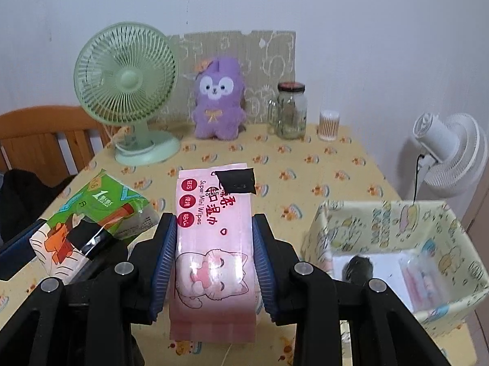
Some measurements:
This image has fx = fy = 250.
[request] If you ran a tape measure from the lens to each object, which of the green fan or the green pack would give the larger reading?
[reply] the green fan
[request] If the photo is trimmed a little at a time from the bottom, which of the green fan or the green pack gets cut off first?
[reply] the green pack
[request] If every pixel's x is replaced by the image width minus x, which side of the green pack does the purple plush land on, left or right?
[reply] left
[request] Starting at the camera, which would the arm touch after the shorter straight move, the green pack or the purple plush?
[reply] the green pack
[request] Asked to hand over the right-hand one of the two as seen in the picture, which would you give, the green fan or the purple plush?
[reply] the purple plush
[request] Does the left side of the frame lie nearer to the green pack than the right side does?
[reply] yes
